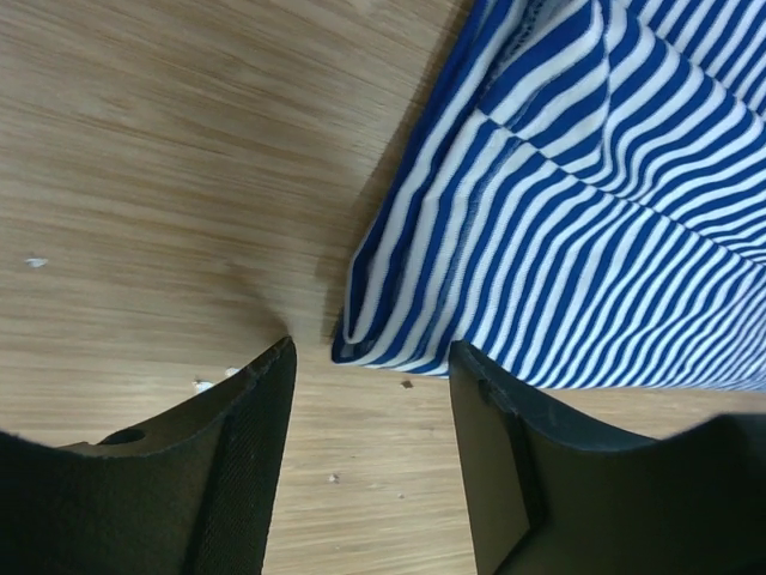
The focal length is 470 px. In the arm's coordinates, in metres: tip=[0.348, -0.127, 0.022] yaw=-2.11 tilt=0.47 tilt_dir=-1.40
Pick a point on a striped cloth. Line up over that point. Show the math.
Striped cloth: pixel (570, 222)
Going straight down, the gripper lands at: (373, 347)
Offset right in the image ≈ 0.070 m
Offset up in the image ≈ 0.031 m
Image right, in the arm's axes = (cos(yaw), sin(yaw)) = (cos(-2.11), sin(-2.11)) = (-0.513, -0.858)
Image up, in the arm's axes = (-sin(yaw), cos(yaw)) = (0.858, -0.513)
Move = offset right · image right + offset up · image up = 0.070 · (-0.513, -0.858) + 0.031 · (0.858, -0.513) = (-0.009, -0.076) m
New position = tip + move = (0.348, -0.127) + (-0.009, -0.076) = (0.339, -0.203) m
Distance to move = √((-0.009)² + (-0.076)²) = 0.077 m
Lined up already (within 0.02 m)? 0.077 ≥ 0.02, so no
